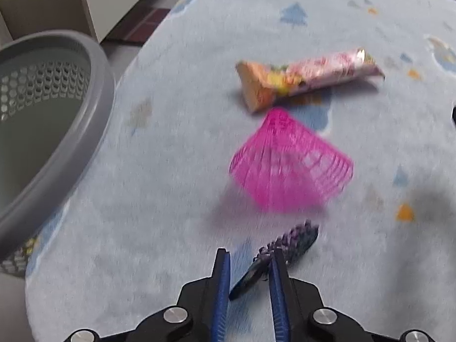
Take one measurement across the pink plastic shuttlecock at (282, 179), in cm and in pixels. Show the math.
True size ~ 5.6 cm
Opposite edges: (261, 207), (317, 135)
Size in the image = sqrt((317 - 261)**2 + (207 - 135)**2) = 91 px
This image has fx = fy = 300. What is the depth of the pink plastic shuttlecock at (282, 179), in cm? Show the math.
Distance = focal length * true size / size in the image = 300 * 5.6 / 91 = 18.5 cm
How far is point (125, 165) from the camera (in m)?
0.194
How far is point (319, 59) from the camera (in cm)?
23.6
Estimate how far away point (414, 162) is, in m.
0.215
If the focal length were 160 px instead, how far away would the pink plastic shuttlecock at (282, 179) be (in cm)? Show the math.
Distance = focal length * true size / size in the image = 160 * 5.6 / 91 = 9.8 cm
